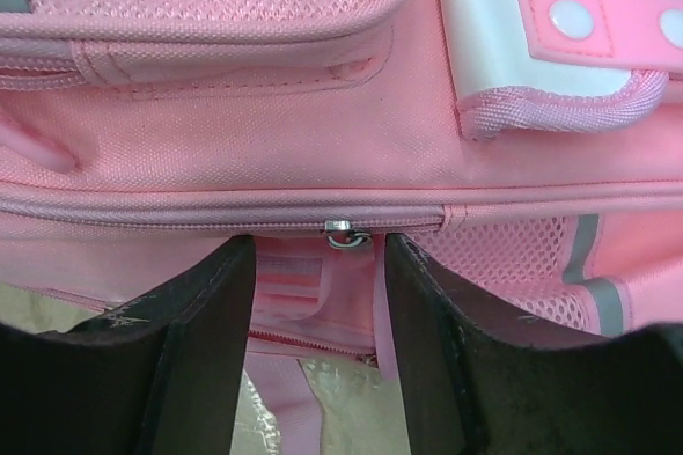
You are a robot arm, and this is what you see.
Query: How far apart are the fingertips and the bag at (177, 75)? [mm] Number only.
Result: 69
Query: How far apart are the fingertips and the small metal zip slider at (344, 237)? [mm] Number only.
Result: 20
